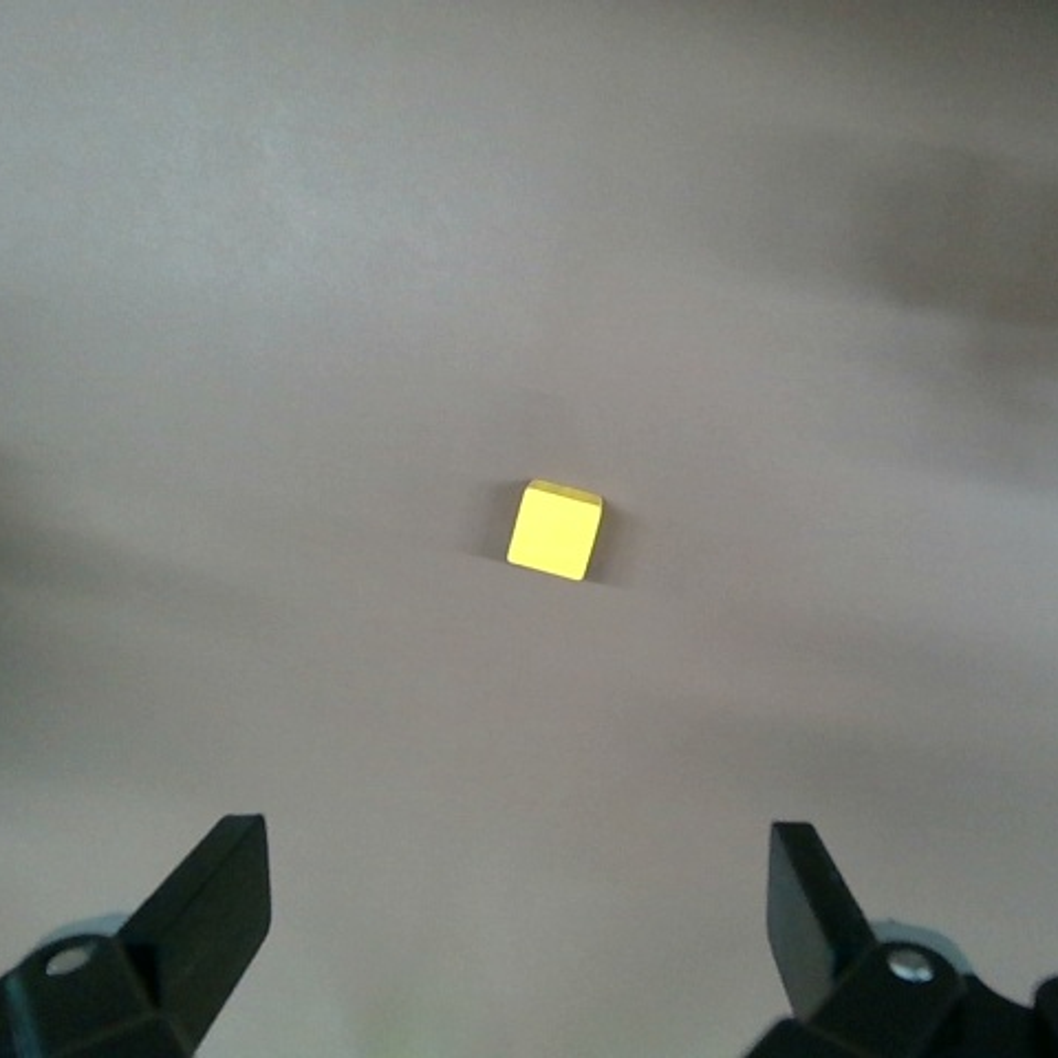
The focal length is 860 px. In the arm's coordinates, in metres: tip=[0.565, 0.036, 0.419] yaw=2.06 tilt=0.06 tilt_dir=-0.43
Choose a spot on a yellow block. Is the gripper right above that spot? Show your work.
Yellow block: at (554, 527)
Going straight down, the gripper lands at: (586, 538)
Error right in the picture ~ -0.019 m
Error up in the picture ~ 0.007 m
Picture right, in the arm's axes = (cos(yaw), sin(yaw)) = (cos(2.06), sin(2.06)) = (-0.470, 0.883)
Picture up, in the arm's axes = (-sin(yaw), cos(yaw)) = (-0.883, -0.470)
Move = error right * picture right + error up * picture up = -0.019 * (-0.470, 0.883) + 0.007 * (-0.883, -0.470) = (0.003, -0.020) m
Target = tip + move = (0.565, 0.036) + (0.003, -0.020) = (0.568, 0.016) m
Distance to move = sqrt(0.003**2 + (-0.020)**2) = 0.02022 m
Lined up (within 0.02 m)? 0.02022 >= 0.02, so no
